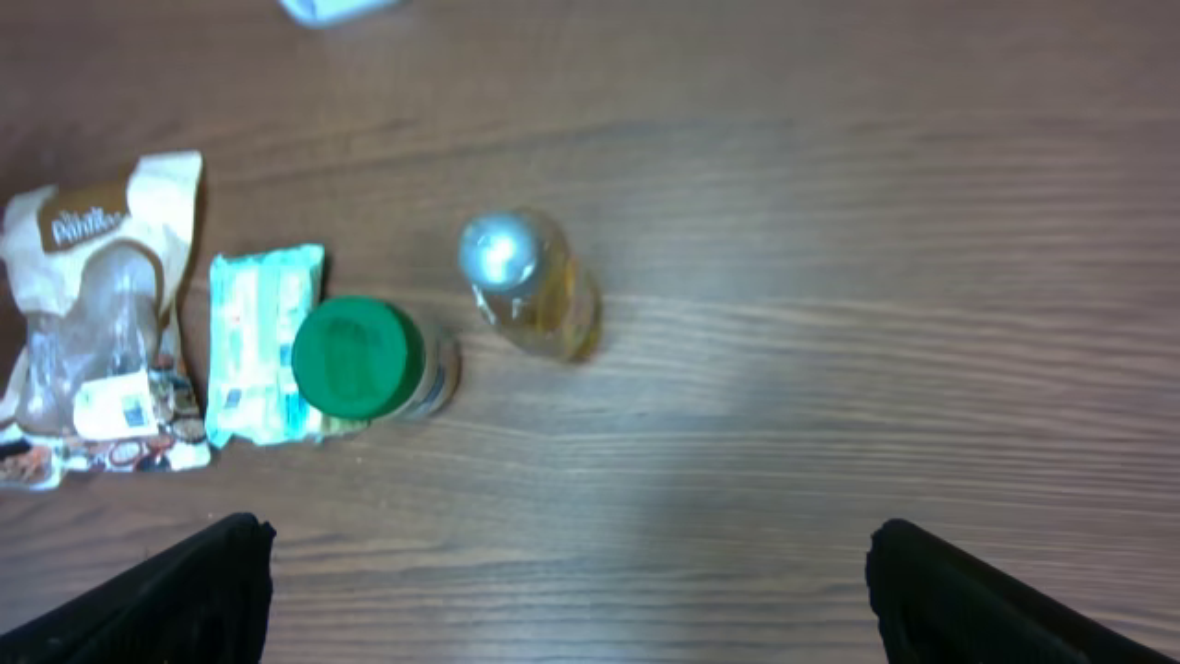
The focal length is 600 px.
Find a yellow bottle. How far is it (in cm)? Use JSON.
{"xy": [535, 288], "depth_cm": 24.3}
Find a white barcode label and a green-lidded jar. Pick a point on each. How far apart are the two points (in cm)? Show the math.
White barcode label: at (113, 399), depth ≈ 37.8 cm
Green-lidded jar: at (375, 360), depth ≈ 30.9 cm
Offset across the image ≈ 19.5 cm
Depth offset = 37.8 - 30.9 = 6.9 cm
Distance = √(offset across the image² + depth offset²) = √(19.5² + 6.9²) = 20.7 cm
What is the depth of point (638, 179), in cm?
38.9
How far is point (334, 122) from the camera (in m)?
0.427
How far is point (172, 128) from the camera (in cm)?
44.5
